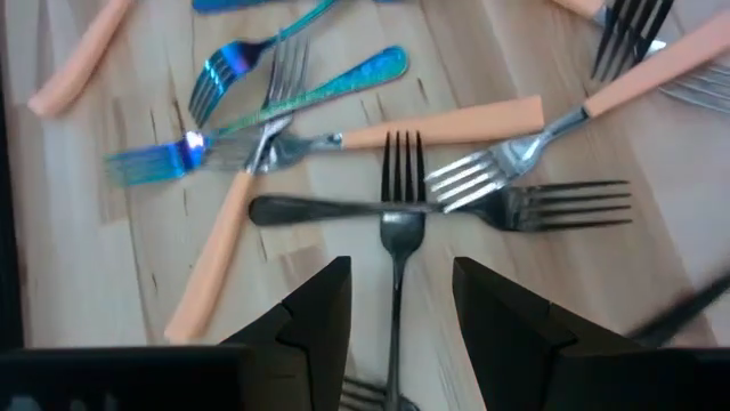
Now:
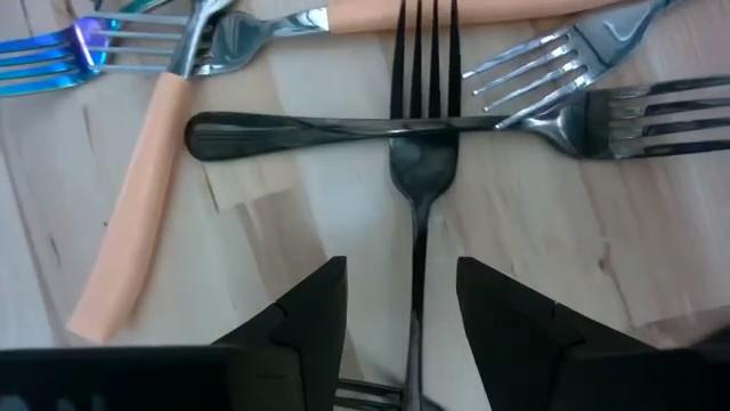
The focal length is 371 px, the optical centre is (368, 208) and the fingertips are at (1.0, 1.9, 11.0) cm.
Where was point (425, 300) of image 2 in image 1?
[401, 322]
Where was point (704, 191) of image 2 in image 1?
[585, 255]
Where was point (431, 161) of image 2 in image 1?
[407, 229]
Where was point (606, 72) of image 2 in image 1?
[517, 177]
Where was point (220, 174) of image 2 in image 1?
[270, 235]
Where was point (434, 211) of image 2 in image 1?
[408, 263]
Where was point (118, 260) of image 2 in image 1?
[200, 290]
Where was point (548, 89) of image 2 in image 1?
[479, 186]
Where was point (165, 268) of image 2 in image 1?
[229, 297]
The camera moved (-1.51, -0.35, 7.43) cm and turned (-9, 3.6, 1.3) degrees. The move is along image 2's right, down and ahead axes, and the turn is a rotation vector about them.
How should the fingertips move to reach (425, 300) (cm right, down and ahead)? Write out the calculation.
Same point in image 1: (401, 322)
Lens distortion: small
With the camera's turn undone = (401, 322) rotated by (9, -3.6, -1.3) degrees = (379, 260)
Parallax in x = 379 - 425 = -46 px
Pixels from centre = 379 - 368 = 11 px
Depth = (focal length * move right - pixels from centre * move ahead) / parallax = (371 * (-1.51) - 11 * 7.43) / (-46) = (-560.21 - 81.73) / (-46) = -641.94 / (-46) = 14.0 cm
Right of the camera = (x - centre x) * depth / focal length = (425 - 368) * 14.0 / 371 = 2.2 cm
Down from the camera = (y - centre y) * depth / focal length = (300 - 208) * 14.0 / 371 = 3.5 cm
From the fingertips = (right, down, depth) - fingertips = (2.2, 3.5, 14.0) - (1.0, 1.9, 11.0) = (1.2, 1.6, 3.0) cm
Between the fingers? no
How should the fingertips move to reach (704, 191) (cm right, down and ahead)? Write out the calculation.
Same point in image 1: (585, 255)
Lens distortion: small
With the camera's turn undone = (585, 255) rotated by (9, -3.6, -1.3) degrees = (554, 191)
Parallax in x = 554 - 704 = -150 px
Pixels from centre = 554 - 368 = 186 px
Depth = (focal length * move right - pixels from centre * move ahead) / parallax = (371 * (-1.51) - 186 * 7.43) / (-150) = (-560.21 - 1381.98) / (-150) = -1942.19 / (-150) = 12.9 cm
Right of the camera ≈ 11.9 cm
Down from the camera ≈ -0.6 cm
From the fingertips = (right, down, depth) - fingertips = (11.9, -0.6, 12.9) - (1.0, 1.9, 11.0) = (10.9, -2.5, 1.9) cm
Between the fingers? no
